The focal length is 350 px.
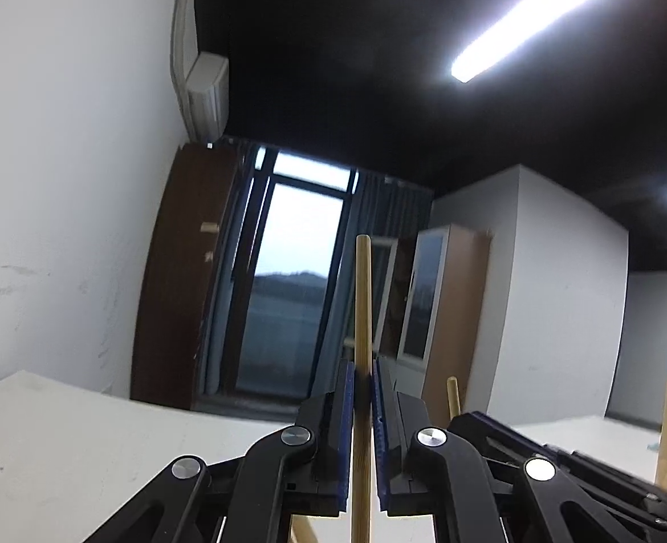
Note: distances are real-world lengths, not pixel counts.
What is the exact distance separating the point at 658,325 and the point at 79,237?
16.640ft

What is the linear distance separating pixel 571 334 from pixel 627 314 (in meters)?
2.141

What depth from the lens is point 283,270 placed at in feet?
10.203

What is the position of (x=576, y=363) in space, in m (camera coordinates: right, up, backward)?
(1.858, -0.696, -2.159)

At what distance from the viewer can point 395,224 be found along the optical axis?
3.195 m

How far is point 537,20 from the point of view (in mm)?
989

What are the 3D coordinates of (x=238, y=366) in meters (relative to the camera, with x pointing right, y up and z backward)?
(-0.856, -0.831, -2.975)

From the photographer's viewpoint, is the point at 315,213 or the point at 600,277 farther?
the point at 315,213

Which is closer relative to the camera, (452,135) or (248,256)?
(452,135)

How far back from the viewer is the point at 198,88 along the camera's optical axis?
1.705 m

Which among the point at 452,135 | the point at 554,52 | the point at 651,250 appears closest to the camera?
the point at 554,52

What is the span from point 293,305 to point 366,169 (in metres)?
1.416

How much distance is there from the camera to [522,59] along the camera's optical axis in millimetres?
1424

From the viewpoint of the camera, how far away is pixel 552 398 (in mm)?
2086

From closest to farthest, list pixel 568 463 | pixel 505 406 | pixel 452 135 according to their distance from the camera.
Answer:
pixel 568 463 < pixel 505 406 < pixel 452 135

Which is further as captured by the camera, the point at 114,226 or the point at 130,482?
the point at 114,226

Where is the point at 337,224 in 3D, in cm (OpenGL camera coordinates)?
(3.2, 43.2, -323.7)

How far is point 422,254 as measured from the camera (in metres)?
2.512

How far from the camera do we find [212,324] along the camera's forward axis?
9.202ft

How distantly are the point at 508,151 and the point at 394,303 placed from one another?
59.64 inches

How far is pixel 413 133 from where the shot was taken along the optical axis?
2479 millimetres

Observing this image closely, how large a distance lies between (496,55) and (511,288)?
4.657ft

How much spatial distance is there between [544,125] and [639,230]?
1838 millimetres
